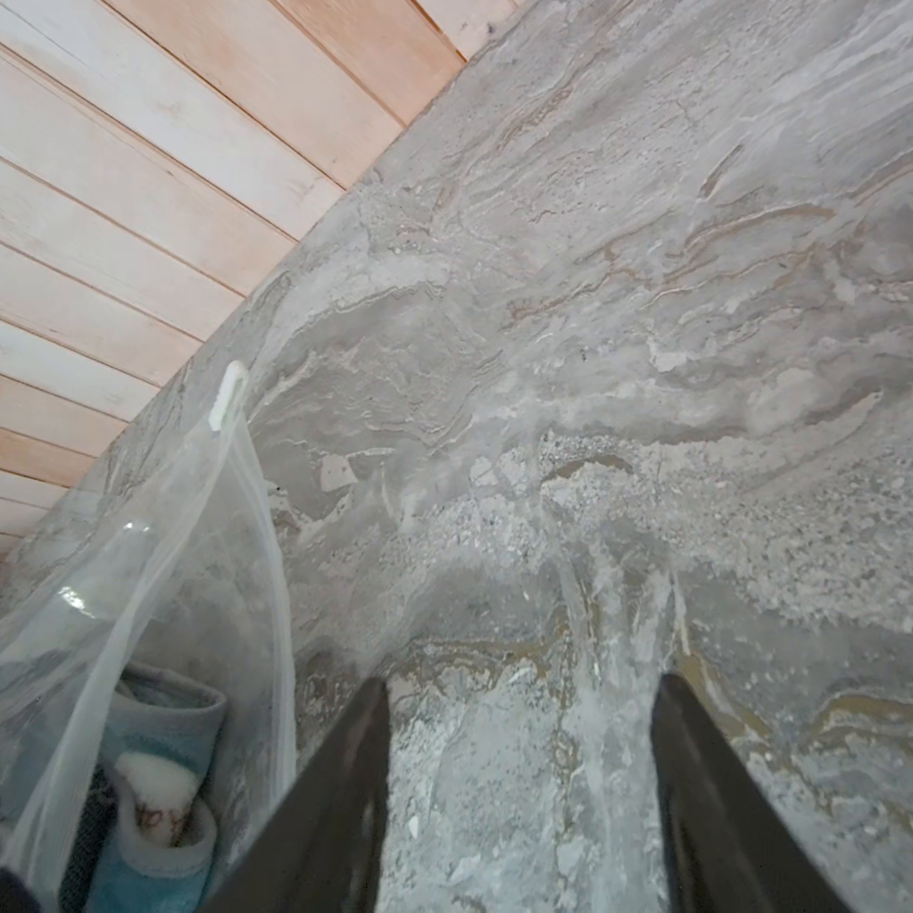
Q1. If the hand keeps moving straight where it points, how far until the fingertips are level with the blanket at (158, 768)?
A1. Estimated 10.3 centimeters.

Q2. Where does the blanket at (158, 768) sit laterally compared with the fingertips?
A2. Roughly 16.7 centimeters to the left for the blanket at (158, 768).

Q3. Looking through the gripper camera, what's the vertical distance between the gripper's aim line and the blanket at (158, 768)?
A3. 18.3 centimeters down relative to the gripper axis.

